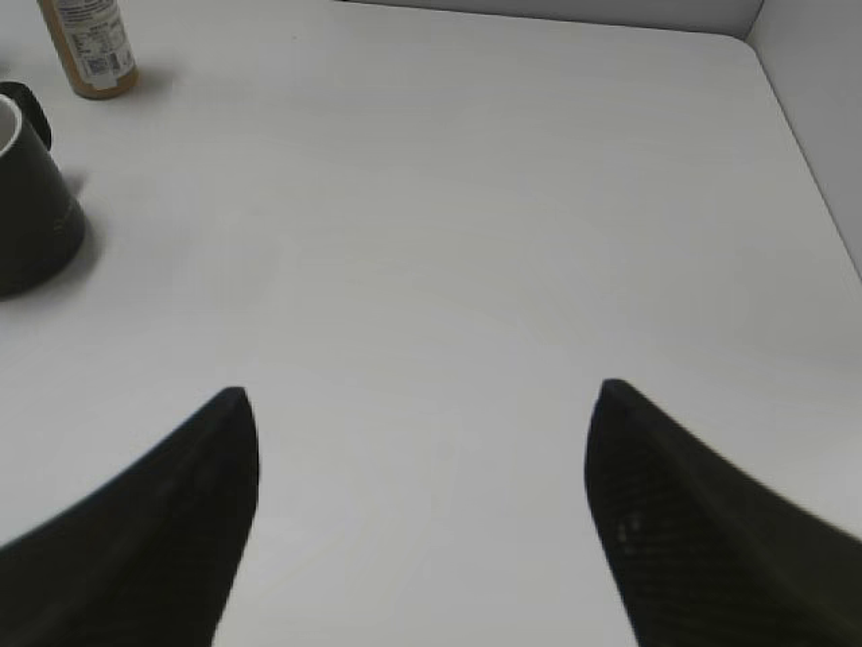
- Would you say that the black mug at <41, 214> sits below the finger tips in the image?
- No.
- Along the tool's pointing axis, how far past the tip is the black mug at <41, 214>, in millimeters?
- Still 265 millimeters.
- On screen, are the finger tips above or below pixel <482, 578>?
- In the 2D image, the finger tips are above pixel <482, 578>.
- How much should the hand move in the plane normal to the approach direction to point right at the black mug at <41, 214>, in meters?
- Shift 0.211 meters left and 0.038 meters down.
